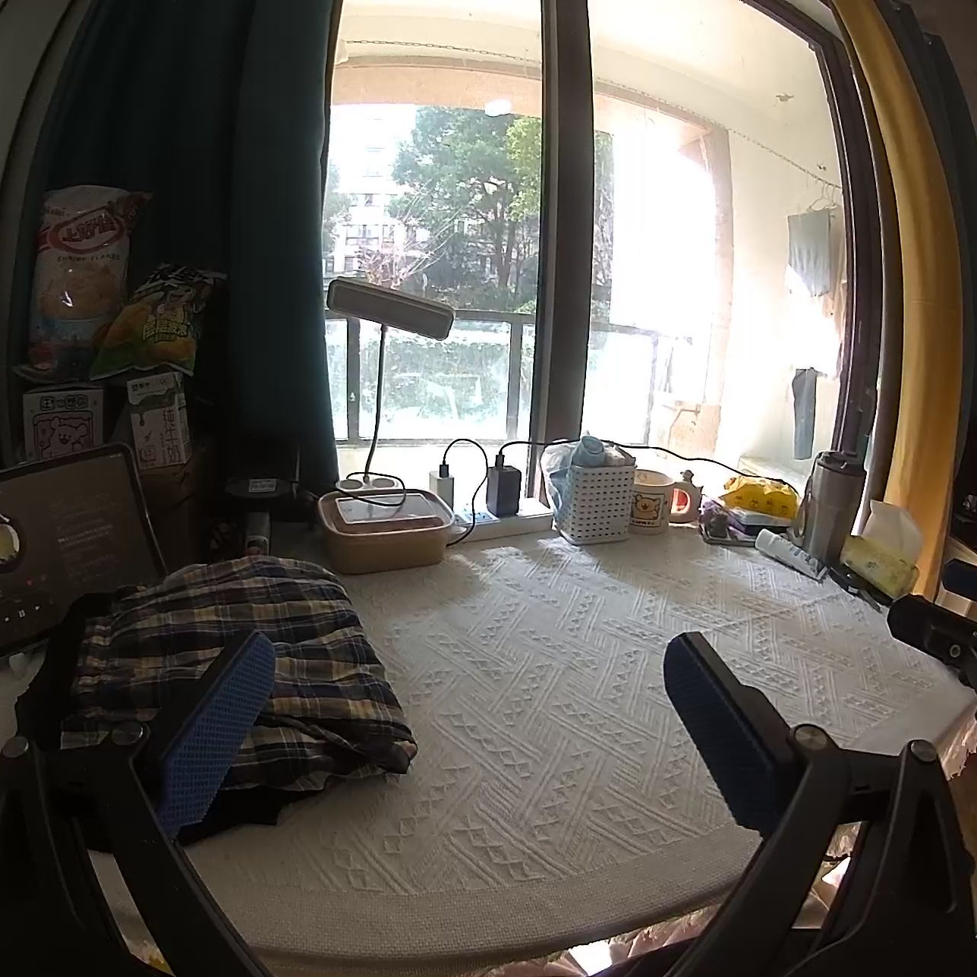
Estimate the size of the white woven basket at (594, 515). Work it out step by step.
Real size ≈ 11.0 cm
Edges: (590, 543), (598, 466)
Apparent size = sqrt((598 - 590)^2 + (543 - 466)^2) = 77 px
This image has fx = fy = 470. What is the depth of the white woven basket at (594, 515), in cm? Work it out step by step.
Distance = focal length * real size / apparent size = 470 * 11.0 / 77 = 67.1 cm
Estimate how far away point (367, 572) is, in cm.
54.4
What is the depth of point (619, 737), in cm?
31.4
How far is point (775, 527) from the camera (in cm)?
63.6
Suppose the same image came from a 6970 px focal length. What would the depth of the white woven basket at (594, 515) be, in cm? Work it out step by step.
Distance = focal length * real size / apparent size = 6970 * 11.0 / 77 = 995.7 cm
